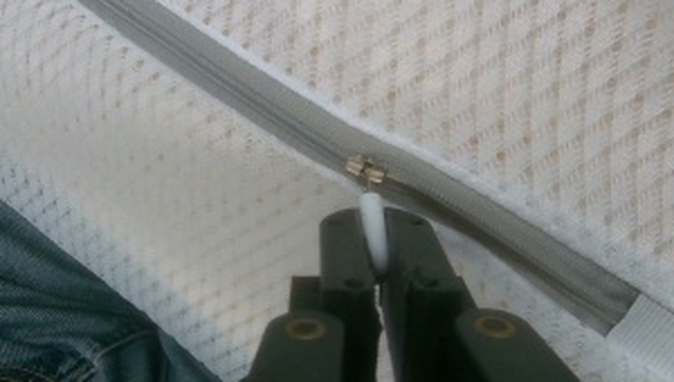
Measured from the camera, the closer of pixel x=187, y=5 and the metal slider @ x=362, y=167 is the metal slider @ x=362, y=167.
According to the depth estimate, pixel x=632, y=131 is 13 cm from the camera.
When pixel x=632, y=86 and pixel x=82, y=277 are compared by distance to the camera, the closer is pixel x=632, y=86.
